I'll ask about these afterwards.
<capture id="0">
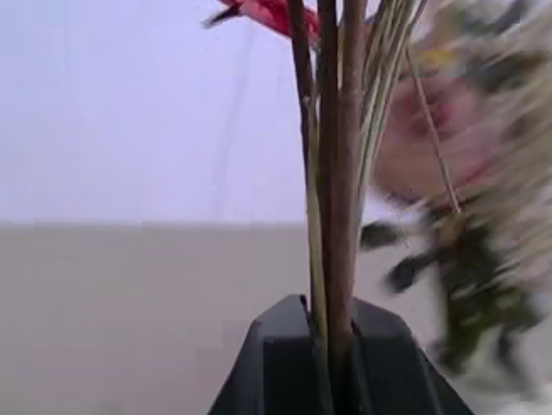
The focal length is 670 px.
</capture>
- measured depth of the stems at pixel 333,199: 7.9 centimeters.
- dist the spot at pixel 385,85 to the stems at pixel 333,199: 1.8 centimeters.
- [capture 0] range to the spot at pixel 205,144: 74.7 centimeters.
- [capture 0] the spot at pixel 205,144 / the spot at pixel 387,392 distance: 68.8 centimeters.
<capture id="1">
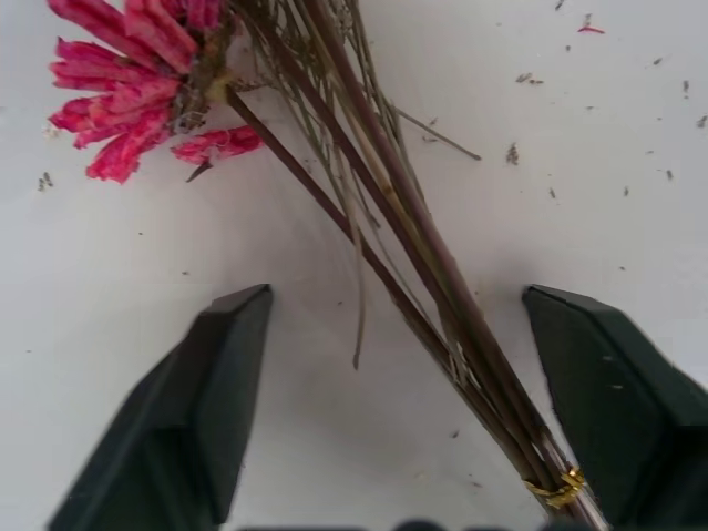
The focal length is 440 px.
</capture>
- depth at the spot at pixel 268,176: 10.7 centimeters.
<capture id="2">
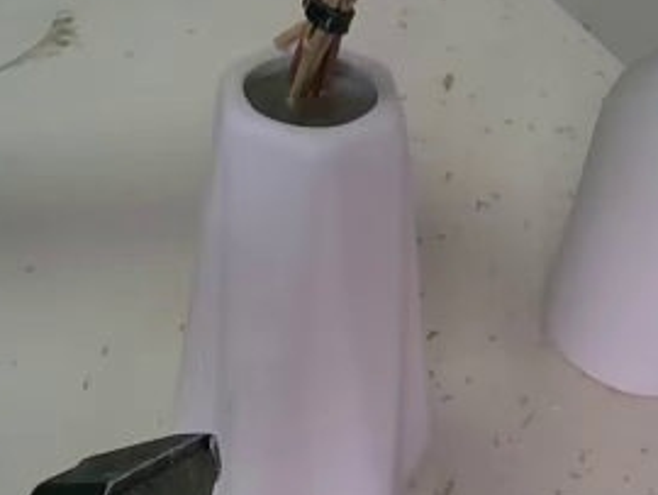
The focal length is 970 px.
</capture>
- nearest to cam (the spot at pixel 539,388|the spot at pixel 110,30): The spot at pixel 539,388.
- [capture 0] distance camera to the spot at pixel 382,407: 6.8 centimeters.
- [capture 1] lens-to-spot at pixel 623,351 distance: 7.1 centimeters.
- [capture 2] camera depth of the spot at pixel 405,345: 25.8 centimeters.
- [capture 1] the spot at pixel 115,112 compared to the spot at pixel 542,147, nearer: The spot at pixel 115,112.
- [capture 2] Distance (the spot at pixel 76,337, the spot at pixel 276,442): 12.4 centimeters.
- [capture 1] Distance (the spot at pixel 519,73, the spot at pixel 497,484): 10.3 centimeters.
